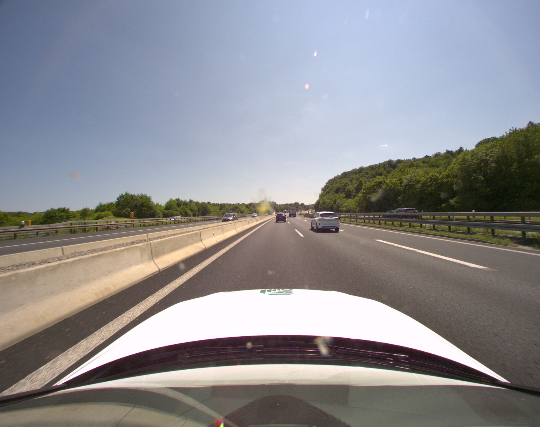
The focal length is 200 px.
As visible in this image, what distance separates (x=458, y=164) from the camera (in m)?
45.1

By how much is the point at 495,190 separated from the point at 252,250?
53374 mm

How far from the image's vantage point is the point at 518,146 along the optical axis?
35.9 m

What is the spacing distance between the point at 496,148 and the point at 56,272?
202ft

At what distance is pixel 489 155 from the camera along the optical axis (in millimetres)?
38491

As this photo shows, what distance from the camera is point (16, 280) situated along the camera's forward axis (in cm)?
262

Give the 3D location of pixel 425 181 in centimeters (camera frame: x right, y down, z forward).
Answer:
(3985, -796, 5297)

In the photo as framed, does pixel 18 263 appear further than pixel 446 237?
No

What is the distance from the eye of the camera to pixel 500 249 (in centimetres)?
803

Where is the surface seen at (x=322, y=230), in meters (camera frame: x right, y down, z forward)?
(3.63, 1.33, 15.11)

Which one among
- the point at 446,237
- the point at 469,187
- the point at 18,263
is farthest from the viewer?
the point at 469,187

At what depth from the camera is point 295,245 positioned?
9609 mm

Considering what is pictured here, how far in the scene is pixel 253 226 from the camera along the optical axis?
79.1 feet

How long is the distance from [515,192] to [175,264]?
55643mm

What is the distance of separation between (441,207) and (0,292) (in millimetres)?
62472

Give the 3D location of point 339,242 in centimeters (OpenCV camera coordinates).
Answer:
(326, 148, 1012)

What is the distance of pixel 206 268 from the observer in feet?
18.7

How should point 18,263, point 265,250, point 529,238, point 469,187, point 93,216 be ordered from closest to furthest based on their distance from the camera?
point 18,263 → point 265,250 → point 529,238 → point 469,187 → point 93,216

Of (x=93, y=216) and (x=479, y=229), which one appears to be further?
(x=93, y=216)

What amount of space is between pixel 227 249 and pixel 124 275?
4.57 m

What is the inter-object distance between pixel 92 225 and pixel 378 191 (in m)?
77.4

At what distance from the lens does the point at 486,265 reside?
5.64 m

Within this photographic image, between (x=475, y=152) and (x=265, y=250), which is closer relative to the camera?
(x=265, y=250)
